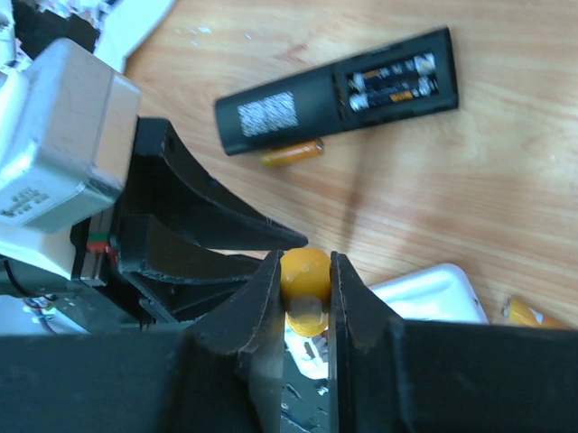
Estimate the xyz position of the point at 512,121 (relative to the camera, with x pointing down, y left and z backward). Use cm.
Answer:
(-4.5, -10.6, -17.9)

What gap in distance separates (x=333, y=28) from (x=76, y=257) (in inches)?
6.88

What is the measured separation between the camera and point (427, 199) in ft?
0.690

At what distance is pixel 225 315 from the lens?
0.285 ft

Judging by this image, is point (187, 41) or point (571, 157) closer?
point (571, 157)

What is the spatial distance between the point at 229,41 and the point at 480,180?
0.181 meters

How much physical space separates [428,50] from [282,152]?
0.337ft

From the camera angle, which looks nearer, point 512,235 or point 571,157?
point 571,157

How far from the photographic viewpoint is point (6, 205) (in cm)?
9.7

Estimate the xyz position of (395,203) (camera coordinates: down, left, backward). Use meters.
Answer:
(-0.008, -0.061, -0.221)

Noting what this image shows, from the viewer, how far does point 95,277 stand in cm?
14.2

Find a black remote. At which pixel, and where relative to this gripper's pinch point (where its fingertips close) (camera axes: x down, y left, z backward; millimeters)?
[337, 90], offset (-86, -26, -60)

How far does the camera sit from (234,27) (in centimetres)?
25.3

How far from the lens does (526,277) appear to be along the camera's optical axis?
0.192 m

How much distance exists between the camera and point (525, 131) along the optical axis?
0.177 metres

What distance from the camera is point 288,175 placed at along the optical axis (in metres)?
0.257

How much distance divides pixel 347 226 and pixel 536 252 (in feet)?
0.340

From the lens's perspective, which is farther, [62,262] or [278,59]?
[278,59]
